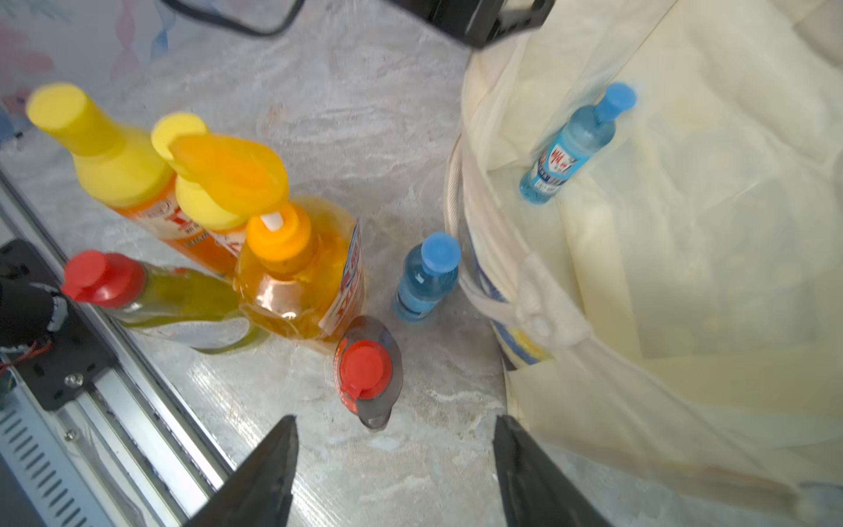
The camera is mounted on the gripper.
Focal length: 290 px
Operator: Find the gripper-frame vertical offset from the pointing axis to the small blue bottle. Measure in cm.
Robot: 5.1 cm up
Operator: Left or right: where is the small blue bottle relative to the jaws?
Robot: right
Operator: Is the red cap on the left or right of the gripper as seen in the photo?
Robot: left
